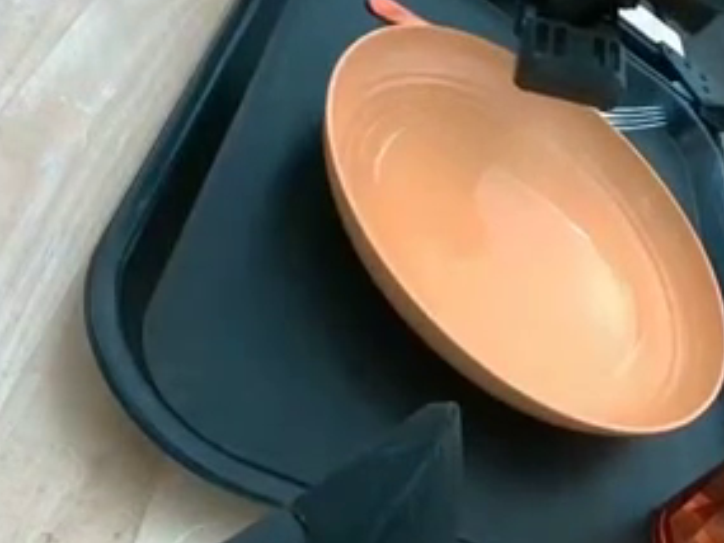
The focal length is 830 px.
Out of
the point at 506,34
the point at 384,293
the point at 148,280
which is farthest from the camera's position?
the point at 506,34

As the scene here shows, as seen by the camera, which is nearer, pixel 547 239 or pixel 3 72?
pixel 3 72

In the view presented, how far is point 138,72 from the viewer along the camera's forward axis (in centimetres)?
35.8

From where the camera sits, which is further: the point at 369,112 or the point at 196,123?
the point at 369,112

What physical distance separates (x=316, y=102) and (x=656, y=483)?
24.3 cm

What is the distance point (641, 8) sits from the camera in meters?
0.742

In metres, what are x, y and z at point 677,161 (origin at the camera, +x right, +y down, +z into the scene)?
(0.234, -0.083, 0.584)

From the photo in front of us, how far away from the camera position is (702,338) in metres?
0.411

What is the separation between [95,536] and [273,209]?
150 millimetres

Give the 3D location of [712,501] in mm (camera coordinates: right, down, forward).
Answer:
(146, 97, 322)

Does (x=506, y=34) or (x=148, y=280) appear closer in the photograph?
(x=148, y=280)

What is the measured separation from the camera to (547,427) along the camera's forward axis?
0.353 meters

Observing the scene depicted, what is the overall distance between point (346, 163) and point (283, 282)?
0.198 feet

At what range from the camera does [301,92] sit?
40.4 centimetres

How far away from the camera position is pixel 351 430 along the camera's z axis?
0.997 feet

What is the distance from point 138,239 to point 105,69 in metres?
0.099

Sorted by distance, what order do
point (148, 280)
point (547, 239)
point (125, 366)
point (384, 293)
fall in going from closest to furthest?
1. point (125, 366)
2. point (148, 280)
3. point (384, 293)
4. point (547, 239)

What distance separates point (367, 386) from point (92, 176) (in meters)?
0.123

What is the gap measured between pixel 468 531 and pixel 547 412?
56 millimetres

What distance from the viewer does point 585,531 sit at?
329mm

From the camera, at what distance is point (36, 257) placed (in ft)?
0.938

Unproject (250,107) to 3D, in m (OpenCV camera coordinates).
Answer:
(-0.047, -0.072, 0.380)

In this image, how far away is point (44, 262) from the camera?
28.6 centimetres
